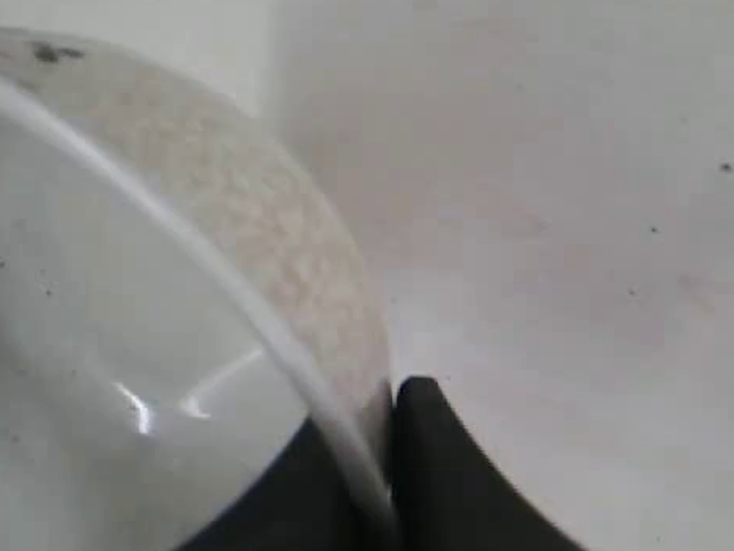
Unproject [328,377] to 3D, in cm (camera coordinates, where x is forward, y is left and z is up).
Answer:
(9.6, 0.5, -1.2)

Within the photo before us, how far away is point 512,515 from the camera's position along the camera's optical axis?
0.261ft

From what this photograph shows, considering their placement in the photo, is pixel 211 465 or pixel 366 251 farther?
pixel 366 251

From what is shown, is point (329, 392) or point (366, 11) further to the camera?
point (366, 11)

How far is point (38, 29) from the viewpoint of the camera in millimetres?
230

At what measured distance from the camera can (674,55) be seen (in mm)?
162

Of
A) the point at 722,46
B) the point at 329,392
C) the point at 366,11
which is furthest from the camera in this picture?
the point at 366,11

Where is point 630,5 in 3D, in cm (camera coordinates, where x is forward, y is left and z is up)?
(16.2, -5.5, 5.7)

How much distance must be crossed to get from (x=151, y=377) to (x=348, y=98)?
84mm

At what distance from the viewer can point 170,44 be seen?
0.698ft

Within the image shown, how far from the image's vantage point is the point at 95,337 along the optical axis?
0.532ft

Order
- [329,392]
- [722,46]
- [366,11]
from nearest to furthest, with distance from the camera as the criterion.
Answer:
[329,392], [722,46], [366,11]

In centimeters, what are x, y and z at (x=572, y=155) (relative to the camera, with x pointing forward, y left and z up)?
(17.9, -4.7, 2.8)

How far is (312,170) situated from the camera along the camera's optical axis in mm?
210

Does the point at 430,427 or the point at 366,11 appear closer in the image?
the point at 430,427

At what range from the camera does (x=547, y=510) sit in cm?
22.3

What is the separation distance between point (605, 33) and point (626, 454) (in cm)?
10.6

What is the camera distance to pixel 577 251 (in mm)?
188

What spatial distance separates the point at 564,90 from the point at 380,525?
11.3 cm

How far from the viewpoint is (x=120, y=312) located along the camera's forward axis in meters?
0.16

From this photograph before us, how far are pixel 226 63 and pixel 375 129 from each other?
1.83 inches

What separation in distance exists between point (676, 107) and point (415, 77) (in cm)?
6.0

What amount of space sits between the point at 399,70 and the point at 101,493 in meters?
0.12
